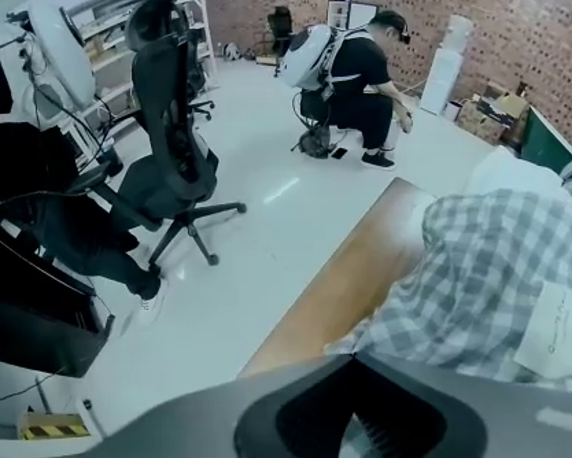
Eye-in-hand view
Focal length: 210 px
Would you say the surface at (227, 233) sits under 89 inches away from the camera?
yes
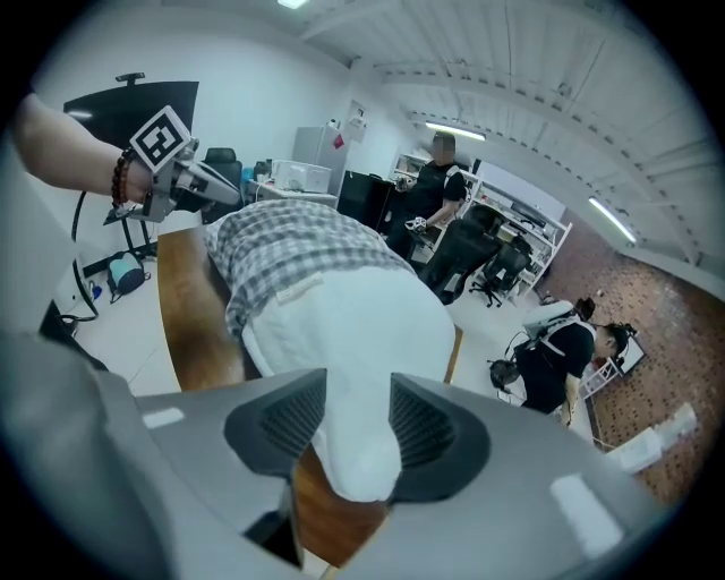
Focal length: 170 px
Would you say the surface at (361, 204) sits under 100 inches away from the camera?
yes
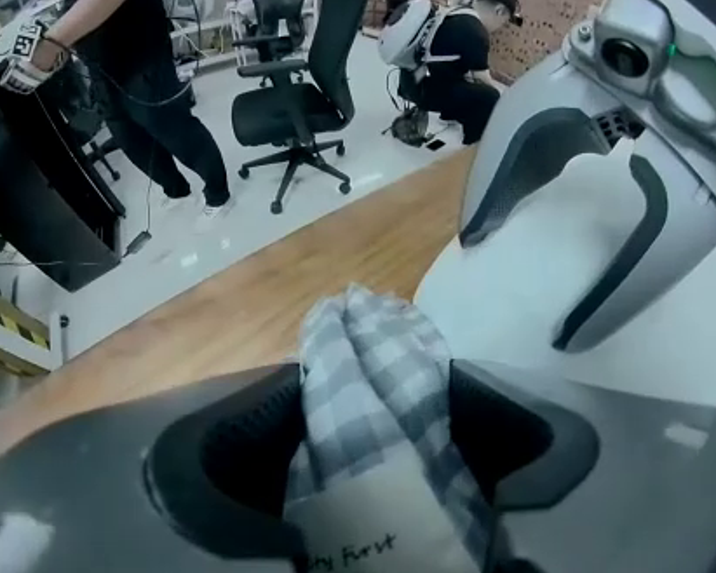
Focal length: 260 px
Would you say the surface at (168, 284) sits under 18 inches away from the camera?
no
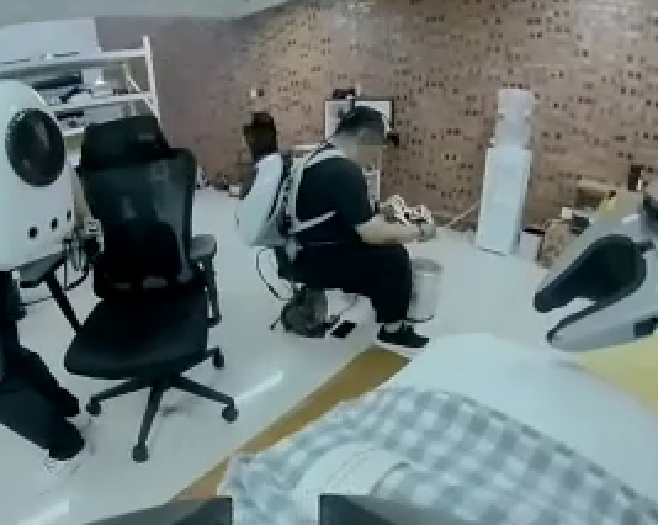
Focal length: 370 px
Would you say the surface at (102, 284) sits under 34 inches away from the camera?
no
